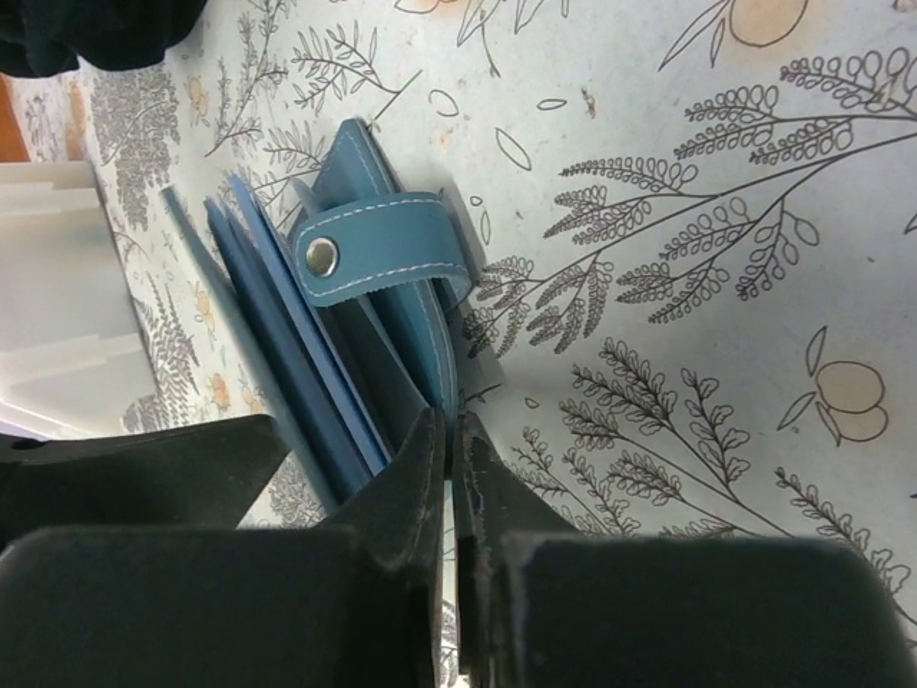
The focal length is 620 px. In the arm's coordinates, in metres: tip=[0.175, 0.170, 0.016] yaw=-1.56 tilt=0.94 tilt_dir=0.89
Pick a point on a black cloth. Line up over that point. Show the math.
Black cloth: at (30, 36)
Where the gripper would land: (497, 408)
Offset right in the picture ≈ -0.152 m
Offset up in the picture ≈ 0.098 m
Picture right, in the arm's axes = (cos(yaw), sin(yaw)) = (cos(-1.56), sin(-1.56)) = (0.011, -1.000)
Picture up, in the arm's axes = (-sin(yaw), cos(yaw)) = (1.000, 0.011)
Move = offset right · picture right + offset up · picture up = -0.152 · (0.011, -1.000) + 0.098 · (1.000, 0.011) = (0.096, 0.153) m
Target = tip + move = (0.175, 0.170) + (0.096, 0.153) = (0.271, 0.323) m
Distance to move = √(0.096² + 0.153²) = 0.181 m
Lined up to begin with (within 0.02 m)? 0.181 ≥ 0.02, so no
